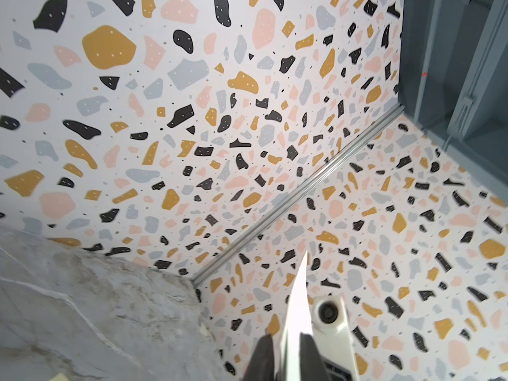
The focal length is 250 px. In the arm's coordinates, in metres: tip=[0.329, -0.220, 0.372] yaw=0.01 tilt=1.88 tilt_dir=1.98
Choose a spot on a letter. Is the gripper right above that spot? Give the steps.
Letter: at (297, 313)
Going straight down, the gripper lands at: (285, 354)
Offset right in the picture ≈ -0.004 m
Offset up in the picture ≈ 0.014 m
Picture right, in the arm's axes = (cos(yaw), sin(yaw)) = (cos(0.01), sin(0.01)) = (1.000, 0.010)
Picture up, in the arm's axes = (-sin(yaw), cos(yaw)) = (-0.010, 1.000)
Move = offset right * picture right + offset up * picture up = -0.004 * (1.000, 0.010) + 0.014 * (-0.010, 1.000) = (-0.004, 0.014) m
New position = tip + move = (0.329, -0.220) + (-0.004, 0.014) = (0.325, -0.206) m
Length of the move = sqrt((-0.004)^2 + 0.014^2) = 0.015 m
Lined up (within 0.02 m)? 0.015 < 0.02, so yes
